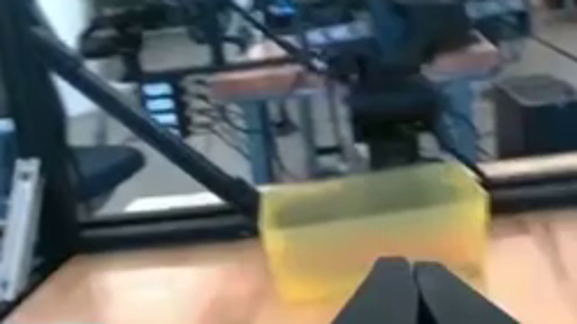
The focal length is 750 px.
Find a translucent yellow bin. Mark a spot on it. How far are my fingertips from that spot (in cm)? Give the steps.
Where the fingertips would meet: pixel (425, 290), depth ≈ 10.9 cm
Translucent yellow bin: pixel (408, 216), depth ≈ 60.7 cm
Forward = object depth − fingertip depth = 60.7 − 10.9 = 49.8 cm
Right of the fingertips ≈ 3.5 cm
Down from the fingertips ≈ 2.5 cm
Total distance = √(forward² + right² + down²) = √(49.8² + 3.5² + 2.5²) = 50.0 cm
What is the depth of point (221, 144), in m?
2.090
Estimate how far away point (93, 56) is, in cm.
190.8
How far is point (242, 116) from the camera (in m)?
2.079
